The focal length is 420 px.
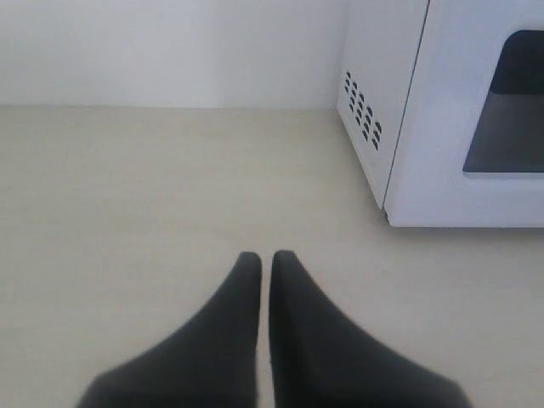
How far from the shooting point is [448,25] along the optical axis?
0.929ft

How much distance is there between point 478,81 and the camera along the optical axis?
30.0 centimetres

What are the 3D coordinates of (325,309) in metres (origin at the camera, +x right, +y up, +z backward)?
(0.011, -0.025, -0.083)

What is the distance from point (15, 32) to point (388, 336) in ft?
1.926

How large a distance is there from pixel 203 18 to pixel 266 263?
35.8cm

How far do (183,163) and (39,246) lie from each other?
0.193m

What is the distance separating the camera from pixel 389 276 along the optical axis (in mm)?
379

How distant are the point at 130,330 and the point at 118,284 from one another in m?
0.052

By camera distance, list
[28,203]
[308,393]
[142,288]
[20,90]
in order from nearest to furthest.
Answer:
[308,393]
[142,288]
[28,203]
[20,90]

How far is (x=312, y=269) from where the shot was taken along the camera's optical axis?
0.383 meters

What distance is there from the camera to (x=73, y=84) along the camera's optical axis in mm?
611

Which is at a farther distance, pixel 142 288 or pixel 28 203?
pixel 28 203

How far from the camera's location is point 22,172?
1.671ft

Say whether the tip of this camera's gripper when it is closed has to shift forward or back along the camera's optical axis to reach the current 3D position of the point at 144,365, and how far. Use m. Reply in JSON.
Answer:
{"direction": "back", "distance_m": 0.056}

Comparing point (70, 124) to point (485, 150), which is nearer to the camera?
point (485, 150)

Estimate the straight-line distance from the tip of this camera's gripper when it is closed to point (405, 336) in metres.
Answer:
0.246

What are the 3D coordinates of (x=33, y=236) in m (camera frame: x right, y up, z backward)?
(-0.231, -0.051, -0.412)

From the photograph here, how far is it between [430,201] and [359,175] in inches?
6.22

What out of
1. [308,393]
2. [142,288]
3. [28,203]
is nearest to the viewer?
[308,393]

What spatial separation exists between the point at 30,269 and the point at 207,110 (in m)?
0.371

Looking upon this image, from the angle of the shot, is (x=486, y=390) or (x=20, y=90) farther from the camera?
(x=20, y=90)

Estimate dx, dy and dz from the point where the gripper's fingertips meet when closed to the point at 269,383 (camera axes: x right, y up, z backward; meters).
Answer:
(-0.002, -0.106, -0.172)

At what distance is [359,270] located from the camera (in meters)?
0.384

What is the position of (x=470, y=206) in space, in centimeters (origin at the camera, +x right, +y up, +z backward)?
(17.7, -1.9, -37.2)

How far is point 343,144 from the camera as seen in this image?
0.592 m

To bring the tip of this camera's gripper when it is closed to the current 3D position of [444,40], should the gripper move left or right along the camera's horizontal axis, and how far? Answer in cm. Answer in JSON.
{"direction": "right", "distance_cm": 11.7}

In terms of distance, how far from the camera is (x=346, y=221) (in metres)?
0.445
